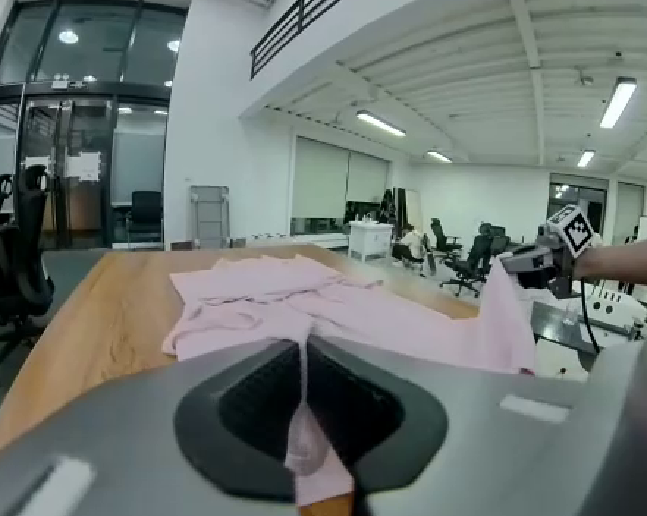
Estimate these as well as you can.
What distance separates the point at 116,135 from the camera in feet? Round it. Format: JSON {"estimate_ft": 8}
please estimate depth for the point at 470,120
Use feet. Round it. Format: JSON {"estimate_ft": 10}
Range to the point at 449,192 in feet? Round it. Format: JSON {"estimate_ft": 19}
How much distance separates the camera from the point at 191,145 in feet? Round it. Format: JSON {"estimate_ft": 9}
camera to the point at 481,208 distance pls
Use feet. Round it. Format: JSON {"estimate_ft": 17}
